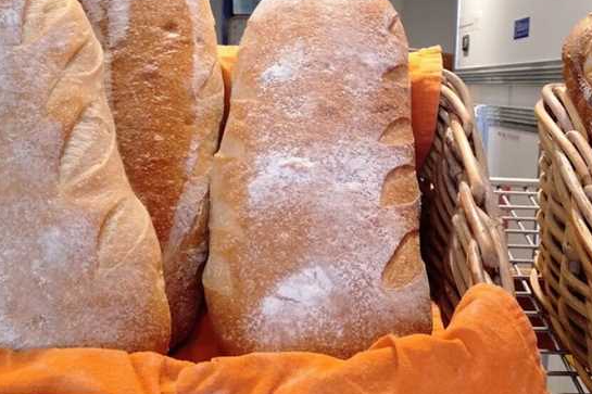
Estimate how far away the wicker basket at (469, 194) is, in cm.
86.2
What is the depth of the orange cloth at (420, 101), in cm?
93.6
